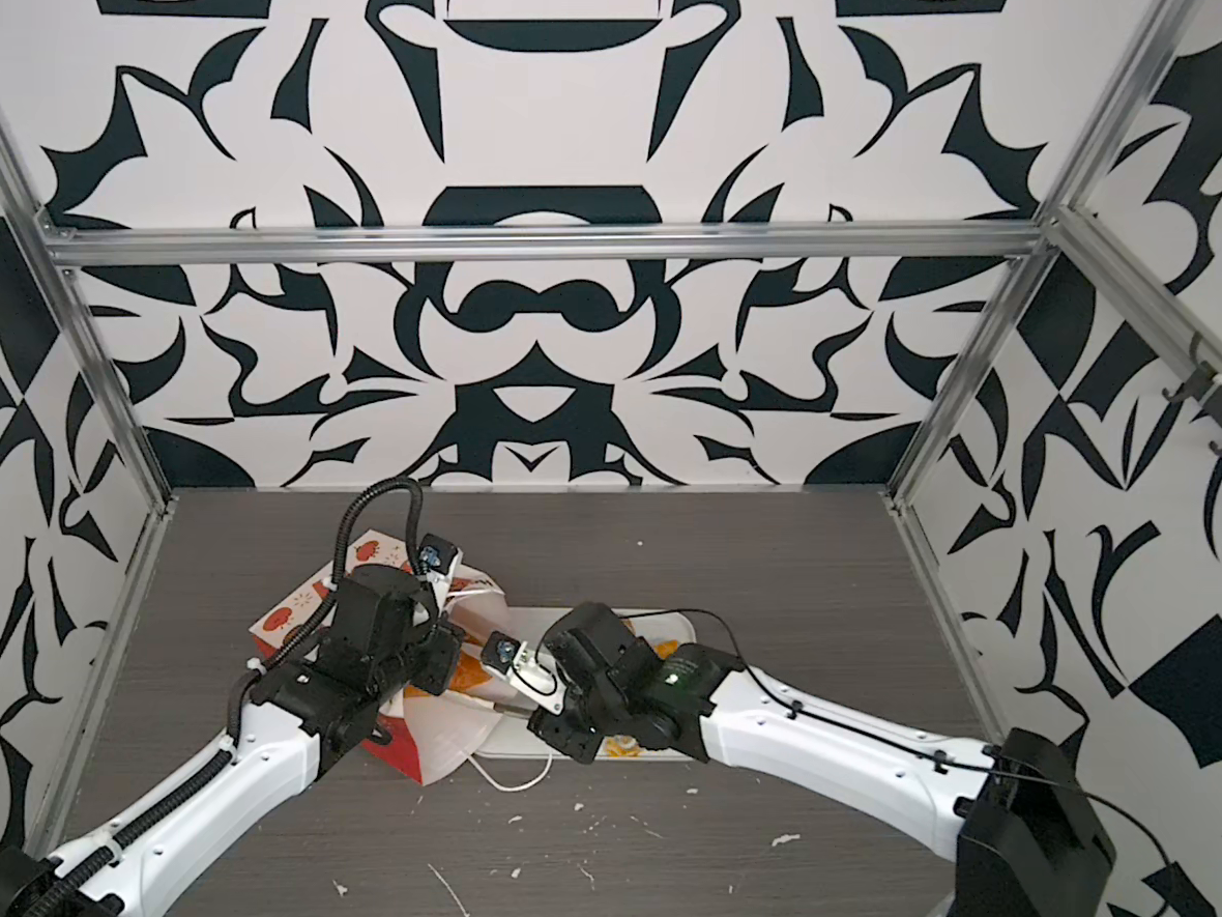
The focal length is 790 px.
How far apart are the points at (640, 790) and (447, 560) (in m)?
0.393
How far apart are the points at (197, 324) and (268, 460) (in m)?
0.247
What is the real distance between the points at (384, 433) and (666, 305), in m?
0.446
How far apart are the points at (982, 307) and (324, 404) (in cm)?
90.4
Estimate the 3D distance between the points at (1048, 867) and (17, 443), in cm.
104.8
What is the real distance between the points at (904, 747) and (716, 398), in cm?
76.1
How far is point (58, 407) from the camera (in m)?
1.027
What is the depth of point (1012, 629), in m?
1.023
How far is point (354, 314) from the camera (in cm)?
104.8
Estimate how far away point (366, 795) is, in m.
0.928
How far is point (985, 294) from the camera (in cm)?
102.0
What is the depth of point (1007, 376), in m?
1.051
